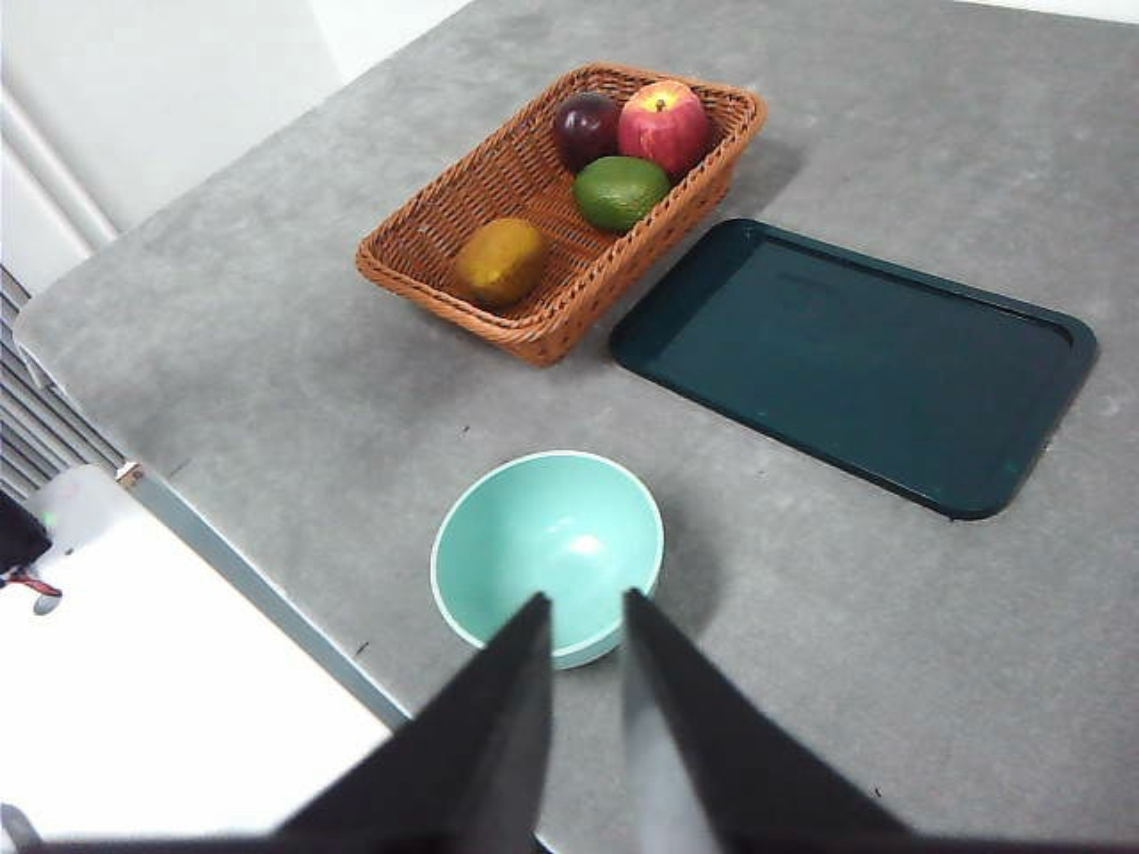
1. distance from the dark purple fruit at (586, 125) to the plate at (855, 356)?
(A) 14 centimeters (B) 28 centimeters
B
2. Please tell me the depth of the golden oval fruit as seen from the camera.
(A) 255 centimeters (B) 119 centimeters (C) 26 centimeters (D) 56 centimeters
D
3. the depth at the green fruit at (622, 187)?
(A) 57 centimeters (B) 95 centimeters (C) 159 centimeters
A
